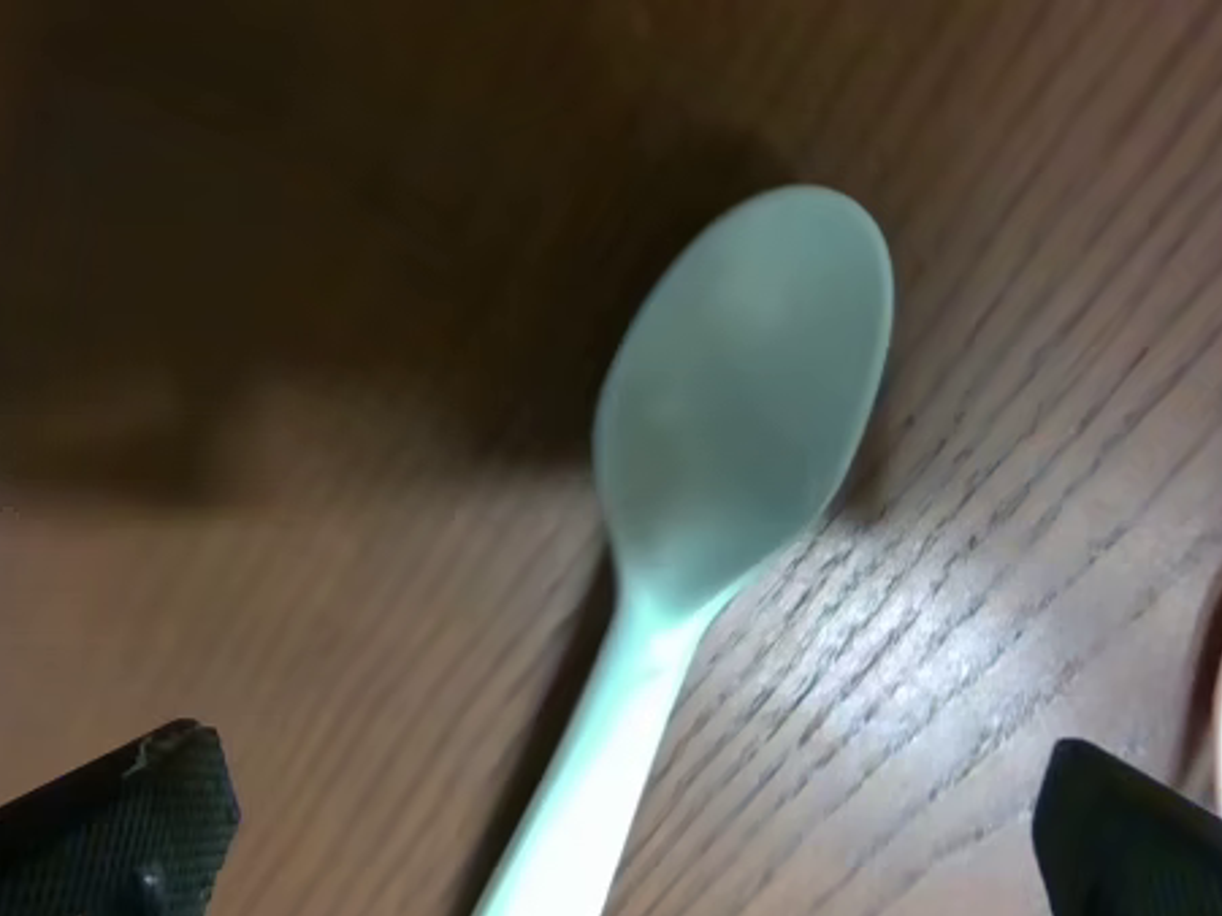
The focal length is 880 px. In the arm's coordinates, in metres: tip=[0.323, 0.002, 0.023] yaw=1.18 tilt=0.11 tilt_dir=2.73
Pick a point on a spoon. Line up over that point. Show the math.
Spoon: at (746, 369)
Where the gripper would land: (620, 654)
Gap right in the picture ≈ 0.016 m
Gap up in the picture ≈ 0.043 m
Picture right, in the arm's axes = (cos(yaw), sin(yaw)) = (cos(1.18), sin(1.18)) = (0.381, 0.925)
Picture up, in the arm's axes = (-sin(yaw), cos(yaw)) = (-0.925, 0.381)
Move = gap right × picture right + gap up × picture up = 0.016 × (0.381, 0.925) + 0.043 × (-0.925, 0.381) = (-0.034, 0.031) m
Target = tip + move = (0.323, 0.002) + (-0.034, 0.031) = (0.289, 0.033) m
Distance to move = √((-0.034)² + 0.031²) = 0.046 m
Lined up before the move (within 0.02 m)? 0.046 ≥ 0.02, so no
